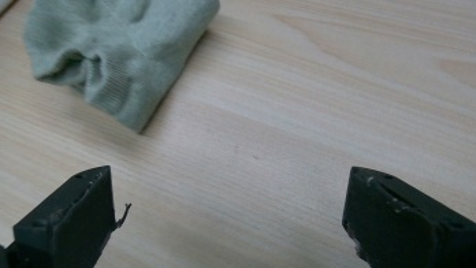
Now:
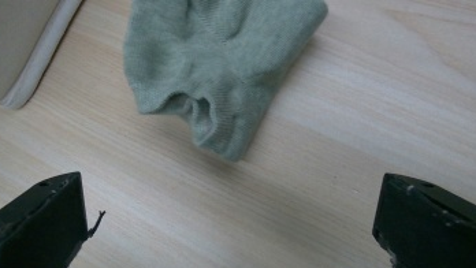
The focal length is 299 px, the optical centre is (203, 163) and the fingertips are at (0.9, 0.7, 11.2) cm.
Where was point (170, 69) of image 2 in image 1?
[72, 41]
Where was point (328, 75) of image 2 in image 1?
[228, 62]
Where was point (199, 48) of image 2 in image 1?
[104, 29]
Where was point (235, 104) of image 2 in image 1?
[132, 68]
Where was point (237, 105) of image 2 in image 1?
[133, 69]
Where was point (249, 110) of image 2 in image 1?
[148, 79]
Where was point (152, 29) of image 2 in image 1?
[58, 8]
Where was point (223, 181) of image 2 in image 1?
[125, 157]
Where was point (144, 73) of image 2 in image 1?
[43, 40]
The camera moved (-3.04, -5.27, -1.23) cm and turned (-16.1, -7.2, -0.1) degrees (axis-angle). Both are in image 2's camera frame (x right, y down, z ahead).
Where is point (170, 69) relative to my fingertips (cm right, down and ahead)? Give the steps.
In image 1: (72, 41)
Lens distortion: small
Corrected for the turn = (72, 41) rotated by (16.1, 7.2, 0.1) degrees = (97, -63)
Shift in y = -63 − 69 = -132 px
Pixels from centre = -63 − 163 = -226 px
Depth = (focal length × move down − pixels from centre × move ahead) / shift = (299 × (-5.27) − (-226) × (-1.23)) / (-132) = (-1575.73 − 277.98) / (-132) = -1853.71 / (-132) = 14.0 cm
Right of the camera = (x − centre x) × depth / focal length = (170 − 203) × 14.0 / 299 = -1.5 cm
Down from the camera = (y − centre y) × depth / focal length = (69 − 163) × 14.0 / 299 = -4.4 cm
From the fingertips = (right, down, depth) − fingertips = (-1.5, -4.4, 14.0) − (0.9, 0.7, 11.2) = (-2.4, -5.1, 2.8) cm
If I closed now, would that point be between the fingertips? no
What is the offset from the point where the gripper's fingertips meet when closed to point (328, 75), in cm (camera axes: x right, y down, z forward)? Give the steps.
In image 1: (228, 62)
Lens distortion: small
Corrected for the turn = (228, 62) rotated by (16.1, 7.2, 0.1) degrees = (274, -48)
Shift in y = -48 − 75 = -123 px
Pixels from centre = -48 − 163 = -211 px
Depth = (focal length × move down − pixels from centre × move ahead) / shift = (299 × (-5.27) − (-211) × (-1.23)) / (-123) = (-1575.73 − 259.53) / (-123) = -1835.26 / (-123) = 14.9 cm
Right of the camera ≈ 6.4 cm
Down from the camera ≈ -4.5 cm
From the fingertips = (right, down, depth) − fingertips = (6.4, -4.5, 14.9) − (0.9, 0.7, 11.2) = (5.5, -5.2, 3.7) cm
If I closed now, would that point be between the fingertips? no
